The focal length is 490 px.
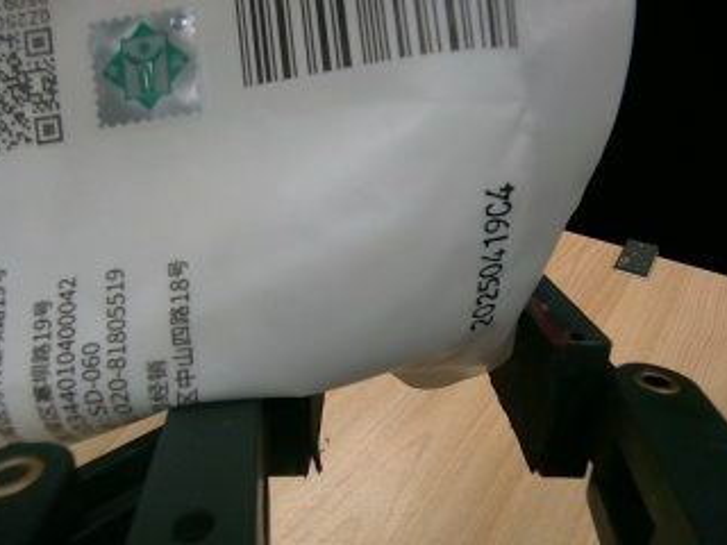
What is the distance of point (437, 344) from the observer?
0.227 ft

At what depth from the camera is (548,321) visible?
0.07 m

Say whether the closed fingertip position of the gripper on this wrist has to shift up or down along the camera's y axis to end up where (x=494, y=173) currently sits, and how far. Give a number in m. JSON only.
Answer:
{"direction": "up", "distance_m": 0.020}

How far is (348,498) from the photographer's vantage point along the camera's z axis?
0.645 feet

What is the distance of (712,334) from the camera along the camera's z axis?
27.6 cm

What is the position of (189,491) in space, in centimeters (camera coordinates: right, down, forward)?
(-1.8, 2.3, 5.0)

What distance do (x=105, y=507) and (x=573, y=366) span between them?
0.213ft

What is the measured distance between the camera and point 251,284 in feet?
0.20

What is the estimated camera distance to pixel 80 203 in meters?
0.07

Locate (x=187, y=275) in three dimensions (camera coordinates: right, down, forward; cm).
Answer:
(-2.2, 0.0, 6.3)

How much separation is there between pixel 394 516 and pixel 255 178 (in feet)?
0.55

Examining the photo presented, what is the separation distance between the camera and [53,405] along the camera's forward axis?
0.06 meters

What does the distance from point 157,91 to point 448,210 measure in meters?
0.04

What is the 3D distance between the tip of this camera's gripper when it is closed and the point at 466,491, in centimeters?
12.1

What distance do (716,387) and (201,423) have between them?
271 millimetres

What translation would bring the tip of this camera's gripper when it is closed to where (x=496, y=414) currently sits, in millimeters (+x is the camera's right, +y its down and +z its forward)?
(54, 59, 118)

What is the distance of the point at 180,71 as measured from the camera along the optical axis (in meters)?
0.06

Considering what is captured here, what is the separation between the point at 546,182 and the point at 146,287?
53mm

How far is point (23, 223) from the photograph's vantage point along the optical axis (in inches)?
2.56

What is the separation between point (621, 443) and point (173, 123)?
7.2 cm

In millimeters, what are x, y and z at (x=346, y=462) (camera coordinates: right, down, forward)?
(-7, 81, 211)

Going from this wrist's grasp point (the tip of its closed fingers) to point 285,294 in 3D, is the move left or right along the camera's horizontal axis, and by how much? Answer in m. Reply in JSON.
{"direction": "left", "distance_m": 0.019}
